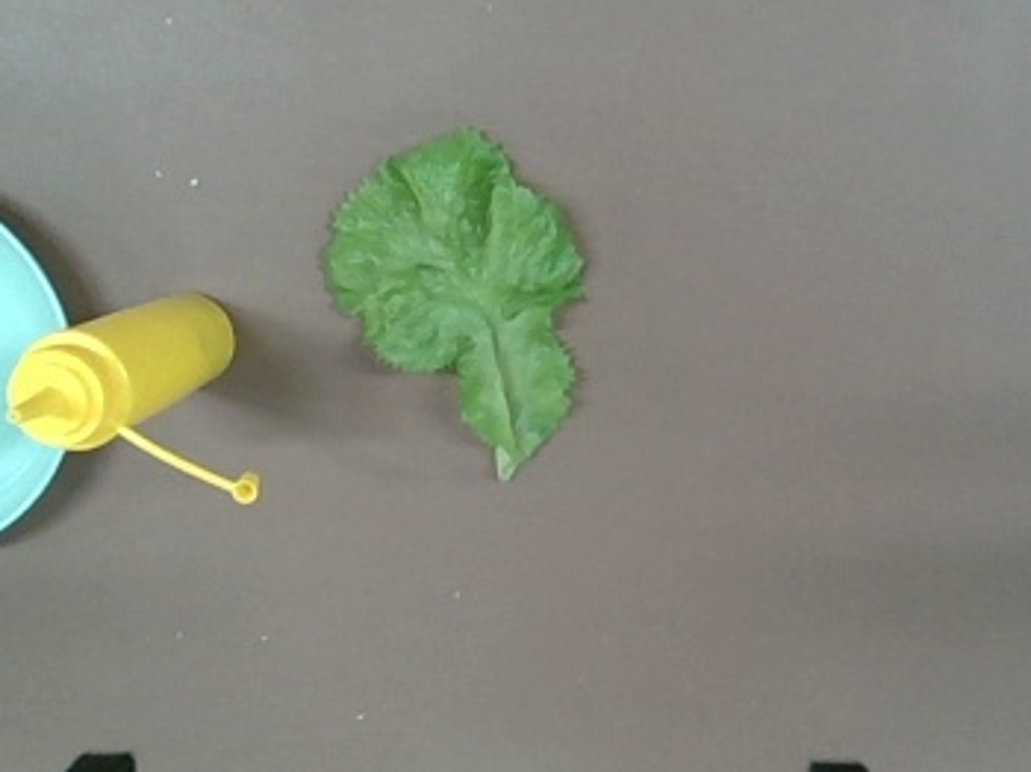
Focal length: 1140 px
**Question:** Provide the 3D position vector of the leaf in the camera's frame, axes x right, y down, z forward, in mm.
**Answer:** (-46, -42, 557)

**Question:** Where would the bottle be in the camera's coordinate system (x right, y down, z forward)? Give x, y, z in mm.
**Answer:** (-171, -1, 441)

